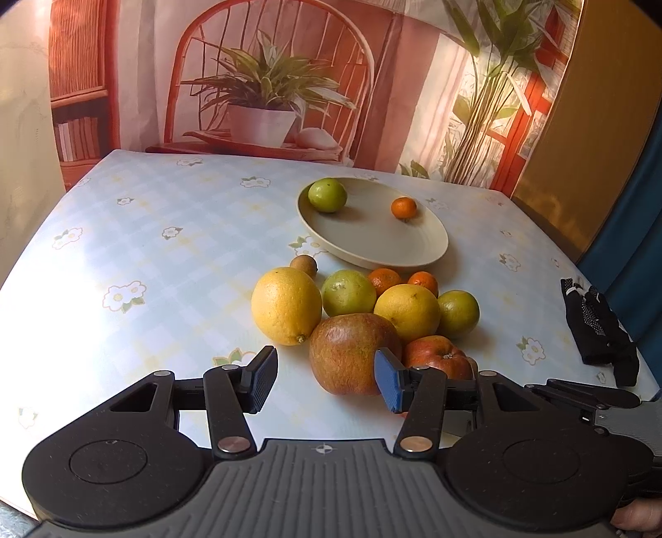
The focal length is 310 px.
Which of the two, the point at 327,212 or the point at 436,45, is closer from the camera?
the point at 327,212

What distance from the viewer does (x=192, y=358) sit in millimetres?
220

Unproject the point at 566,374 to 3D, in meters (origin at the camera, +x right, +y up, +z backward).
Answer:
(0.292, -0.115, -0.273)

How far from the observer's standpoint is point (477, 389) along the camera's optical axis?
8.5 centimetres

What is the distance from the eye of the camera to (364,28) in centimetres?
44.7

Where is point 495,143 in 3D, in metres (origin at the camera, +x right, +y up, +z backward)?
(0.441, 0.350, -0.653)

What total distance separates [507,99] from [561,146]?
222mm

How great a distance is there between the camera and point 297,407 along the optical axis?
0.211 meters

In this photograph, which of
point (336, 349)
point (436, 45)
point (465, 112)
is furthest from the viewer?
point (465, 112)

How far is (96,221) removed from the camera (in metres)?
0.307

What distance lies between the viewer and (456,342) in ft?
0.932

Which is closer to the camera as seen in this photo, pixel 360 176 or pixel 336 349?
pixel 336 349

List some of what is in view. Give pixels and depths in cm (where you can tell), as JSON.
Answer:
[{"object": "cream plate", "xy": [385, 248], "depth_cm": 36.6}, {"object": "green fruit", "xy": [327, 194], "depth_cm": 36.9}, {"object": "small orange", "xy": [404, 206], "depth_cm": 40.5}, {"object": "black glove", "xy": [600, 331]}, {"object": "pale floral cloth", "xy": [145, 256], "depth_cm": 28.5}]

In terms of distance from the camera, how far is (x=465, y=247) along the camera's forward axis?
0.416 m

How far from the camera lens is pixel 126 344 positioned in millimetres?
212

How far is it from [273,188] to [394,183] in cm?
22.8

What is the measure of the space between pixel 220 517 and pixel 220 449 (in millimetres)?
21

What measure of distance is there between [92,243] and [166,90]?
40.4 cm
